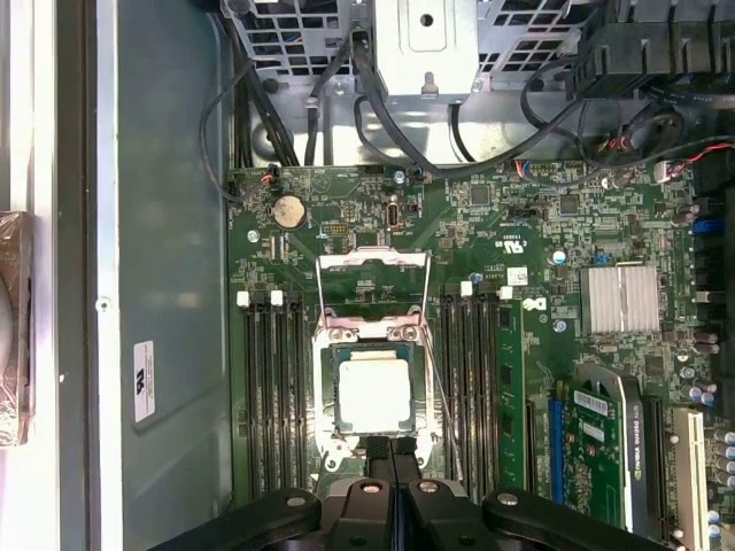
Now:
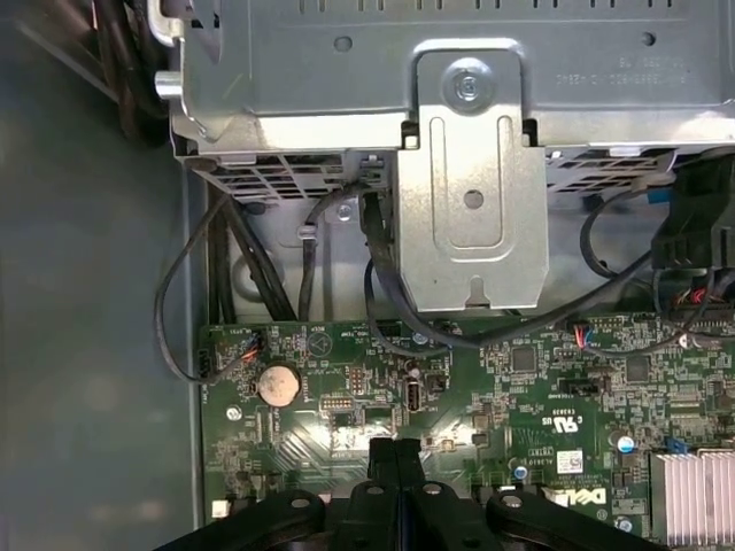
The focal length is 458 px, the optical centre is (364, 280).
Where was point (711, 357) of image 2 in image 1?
[626, 196]
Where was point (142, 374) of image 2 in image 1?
[192, 164]
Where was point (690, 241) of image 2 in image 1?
[585, 64]
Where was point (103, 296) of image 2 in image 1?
[172, 86]
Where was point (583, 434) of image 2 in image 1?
[528, 254]
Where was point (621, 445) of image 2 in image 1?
[556, 258]
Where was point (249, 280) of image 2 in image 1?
[266, 141]
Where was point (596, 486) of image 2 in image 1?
[538, 295]
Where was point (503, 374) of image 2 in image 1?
[464, 207]
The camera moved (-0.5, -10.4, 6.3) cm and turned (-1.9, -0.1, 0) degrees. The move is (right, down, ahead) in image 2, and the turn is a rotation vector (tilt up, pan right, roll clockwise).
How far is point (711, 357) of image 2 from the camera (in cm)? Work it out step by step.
Same point in image 1: (626, 196)
Lens distortion: small
Without the rotation = (626, 196) rotated by (1.9, 0.1, 0) degrees = (629, 180)
Parallax in y = 180 - 357 = -177 px
Pixels from centre = 180 - 280 = -100 px
Depth = (focal length * move down - pixels from centre * move ahead) / parallax = (458 * (-10.4) - (-100) * 6.3) / (-177) = (-4763.2 - (-630)) / (-177) = -4133.2 / (-177) = 23.4 cm
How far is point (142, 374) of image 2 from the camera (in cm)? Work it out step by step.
Same point in image 1: (192, 164)
Lens distortion: small
Without the rotation = (192, 164) rotated by (1.9, 0.1, 0) degrees = (191, 148)
Parallax in y = 148 - 374 = -226 px
Pixels from centre = 148 - 280 = -132 px
Depth = (focal length * move down - pixels from centre * move ahead) / parallax = (458 * (-10.4) - (-132) * 6.3) / (-226) = (-4763.2 - (-831.6)) / (-226) = -3931.6 / (-226) = 17.4 cm
